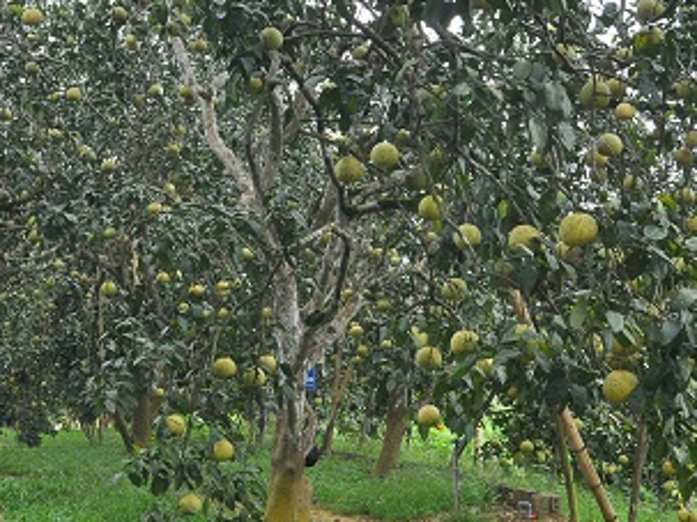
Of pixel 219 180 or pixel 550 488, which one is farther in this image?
pixel 550 488

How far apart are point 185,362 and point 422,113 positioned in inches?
100

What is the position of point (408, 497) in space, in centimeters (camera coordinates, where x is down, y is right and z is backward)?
(202, 50, -1003)

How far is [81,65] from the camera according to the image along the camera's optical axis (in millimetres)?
6977

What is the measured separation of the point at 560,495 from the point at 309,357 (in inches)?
216

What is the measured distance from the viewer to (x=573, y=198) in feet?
8.93

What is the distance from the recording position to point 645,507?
10.8 meters

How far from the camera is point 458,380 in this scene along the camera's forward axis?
2582 mm

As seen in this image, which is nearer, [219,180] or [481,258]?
[481,258]

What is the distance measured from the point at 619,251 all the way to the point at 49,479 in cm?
787

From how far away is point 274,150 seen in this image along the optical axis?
6582 millimetres

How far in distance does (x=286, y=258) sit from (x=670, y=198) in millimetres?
2105

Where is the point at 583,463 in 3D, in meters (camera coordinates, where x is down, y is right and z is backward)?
(0.81, 0.94, -4.76)

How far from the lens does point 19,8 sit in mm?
5969

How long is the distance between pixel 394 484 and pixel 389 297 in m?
3.93

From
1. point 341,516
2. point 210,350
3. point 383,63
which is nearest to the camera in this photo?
point 383,63

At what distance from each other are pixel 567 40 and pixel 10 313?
915cm

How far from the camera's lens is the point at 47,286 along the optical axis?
987cm

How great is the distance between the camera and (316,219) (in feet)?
21.4

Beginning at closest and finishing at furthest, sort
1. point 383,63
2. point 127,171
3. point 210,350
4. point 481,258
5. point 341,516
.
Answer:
point 481,258, point 383,63, point 210,350, point 127,171, point 341,516

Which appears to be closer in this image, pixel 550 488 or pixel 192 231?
pixel 192 231

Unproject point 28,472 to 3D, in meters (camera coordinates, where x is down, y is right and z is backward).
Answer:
(2.00, -3.01, -10.73)

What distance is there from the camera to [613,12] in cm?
335
